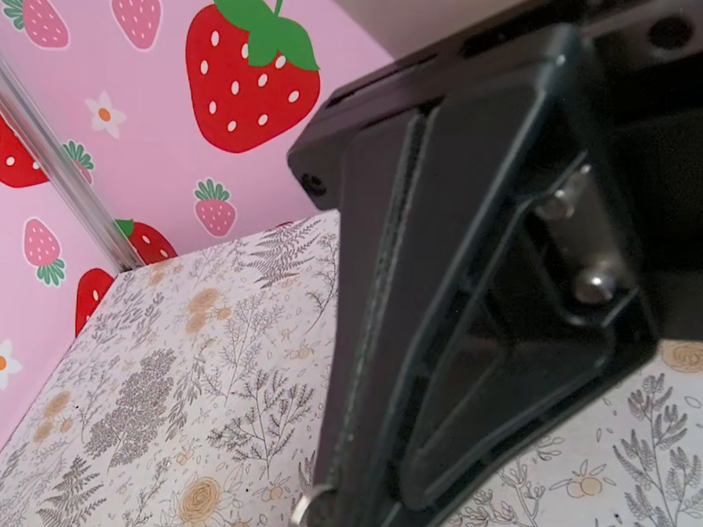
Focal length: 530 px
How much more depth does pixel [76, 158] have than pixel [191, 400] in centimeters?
26.3

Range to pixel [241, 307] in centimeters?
59.0

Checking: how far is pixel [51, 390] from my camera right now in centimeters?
61.3

